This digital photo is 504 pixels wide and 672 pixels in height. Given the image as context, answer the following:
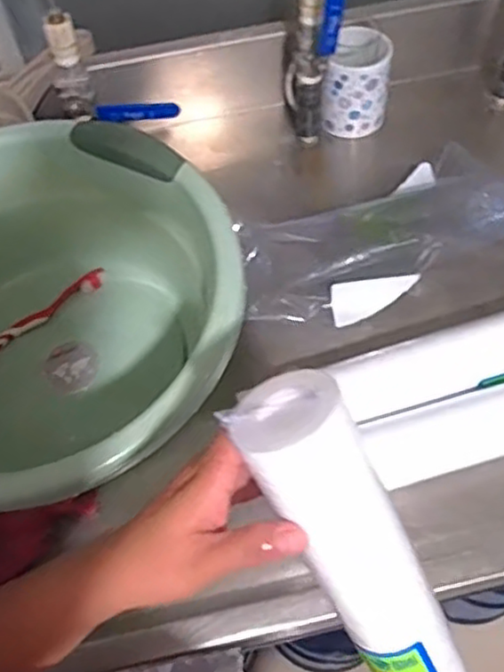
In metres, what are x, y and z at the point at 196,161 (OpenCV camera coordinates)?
(-0.072, -0.224, 0.864)

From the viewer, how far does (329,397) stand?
0.328 metres

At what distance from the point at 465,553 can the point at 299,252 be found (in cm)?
33.3

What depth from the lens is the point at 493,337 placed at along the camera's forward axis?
635 mm

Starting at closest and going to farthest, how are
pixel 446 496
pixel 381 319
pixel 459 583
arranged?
pixel 459 583 → pixel 446 496 → pixel 381 319

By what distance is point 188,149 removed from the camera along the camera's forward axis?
33.82 inches

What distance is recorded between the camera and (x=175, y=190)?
0.604m

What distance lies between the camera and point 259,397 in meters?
0.352

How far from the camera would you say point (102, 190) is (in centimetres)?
67.1

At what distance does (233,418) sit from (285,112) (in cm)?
60.9

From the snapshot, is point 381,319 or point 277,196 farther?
point 277,196

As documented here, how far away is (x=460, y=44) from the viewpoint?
34.31 inches

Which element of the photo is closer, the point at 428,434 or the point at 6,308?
the point at 428,434

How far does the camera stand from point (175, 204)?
2.016ft

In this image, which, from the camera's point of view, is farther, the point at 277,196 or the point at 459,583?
the point at 277,196

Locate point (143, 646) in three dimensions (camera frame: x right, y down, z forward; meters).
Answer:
(-0.090, 0.258, 0.559)

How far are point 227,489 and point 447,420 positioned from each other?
0.302 metres

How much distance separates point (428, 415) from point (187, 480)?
0.303 m

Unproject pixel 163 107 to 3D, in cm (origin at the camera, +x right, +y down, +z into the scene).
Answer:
(-9.0, -23.2, 68.6)

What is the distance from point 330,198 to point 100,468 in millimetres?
494

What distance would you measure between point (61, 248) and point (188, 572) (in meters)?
0.451

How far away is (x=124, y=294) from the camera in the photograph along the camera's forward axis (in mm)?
712

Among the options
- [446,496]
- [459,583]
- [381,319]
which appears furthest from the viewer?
[381,319]
